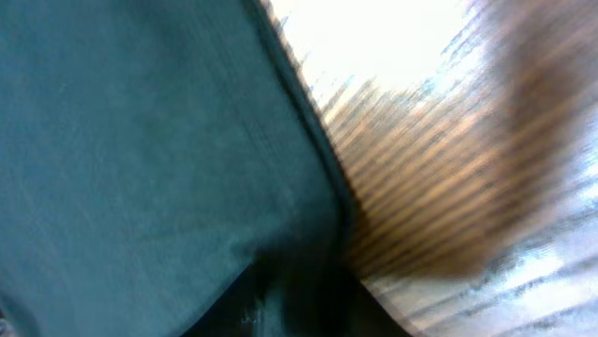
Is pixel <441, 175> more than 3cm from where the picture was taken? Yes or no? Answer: Yes.
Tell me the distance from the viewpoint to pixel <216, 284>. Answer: Around 11.1cm.
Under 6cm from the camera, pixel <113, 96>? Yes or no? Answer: No.
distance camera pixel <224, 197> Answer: Around 9.4cm.
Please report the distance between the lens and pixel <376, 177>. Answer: Around 7.7cm.
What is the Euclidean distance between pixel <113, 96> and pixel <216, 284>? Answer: Around 7.4cm.
